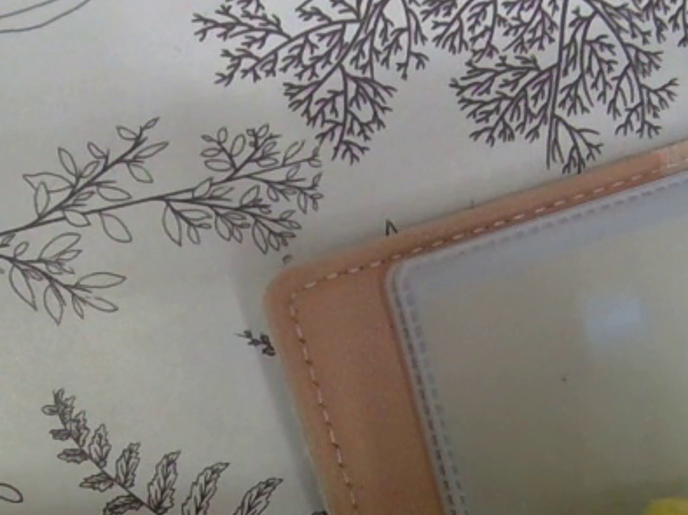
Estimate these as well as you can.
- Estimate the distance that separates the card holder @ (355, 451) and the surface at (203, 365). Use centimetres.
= 2.5
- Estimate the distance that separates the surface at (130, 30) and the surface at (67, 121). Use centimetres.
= 1.5
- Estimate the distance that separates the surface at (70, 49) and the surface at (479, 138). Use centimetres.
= 5.9
